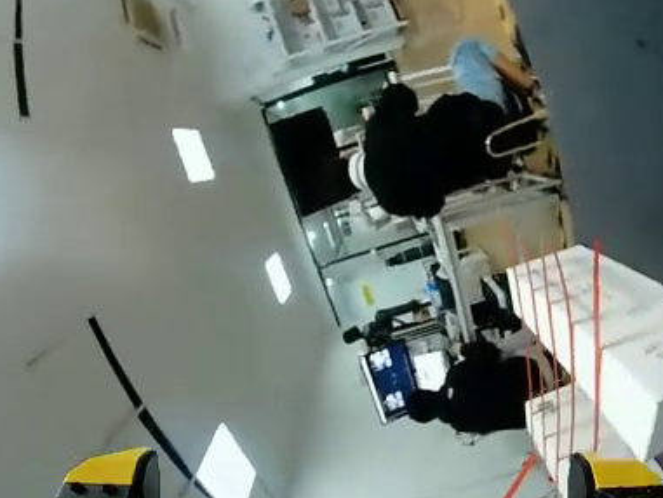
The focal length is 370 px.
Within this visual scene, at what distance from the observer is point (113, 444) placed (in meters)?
1.479

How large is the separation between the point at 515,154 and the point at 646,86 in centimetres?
121.8

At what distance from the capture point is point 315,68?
14.747 ft

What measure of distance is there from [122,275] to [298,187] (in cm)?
125.3

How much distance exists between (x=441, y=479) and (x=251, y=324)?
7.859 feet

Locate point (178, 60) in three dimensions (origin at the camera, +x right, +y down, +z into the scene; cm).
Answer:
(-179.9, -223.8, 360.9)

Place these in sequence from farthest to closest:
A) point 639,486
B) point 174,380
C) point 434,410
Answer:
point 174,380, point 434,410, point 639,486

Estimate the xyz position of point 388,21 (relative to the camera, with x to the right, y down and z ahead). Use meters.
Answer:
(0.595, -2.705, 3.693)

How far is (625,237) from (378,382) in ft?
7.998

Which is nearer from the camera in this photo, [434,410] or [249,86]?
[434,410]

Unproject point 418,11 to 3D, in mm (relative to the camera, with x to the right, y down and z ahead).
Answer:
(793, -2433, 3066)

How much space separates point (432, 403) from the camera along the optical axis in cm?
190.4

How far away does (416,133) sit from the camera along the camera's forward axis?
1.362m

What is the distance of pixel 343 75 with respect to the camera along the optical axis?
5.552 meters

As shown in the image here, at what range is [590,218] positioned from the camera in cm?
34.2

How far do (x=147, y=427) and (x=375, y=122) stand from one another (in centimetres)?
202.1

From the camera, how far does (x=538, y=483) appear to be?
203.4 cm

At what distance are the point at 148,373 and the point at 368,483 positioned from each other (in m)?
2.155

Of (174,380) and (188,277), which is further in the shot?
(188,277)

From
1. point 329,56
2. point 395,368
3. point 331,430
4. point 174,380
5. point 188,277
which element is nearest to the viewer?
point 174,380

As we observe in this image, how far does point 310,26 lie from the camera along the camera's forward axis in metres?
3.881

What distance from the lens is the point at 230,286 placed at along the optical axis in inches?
139.60
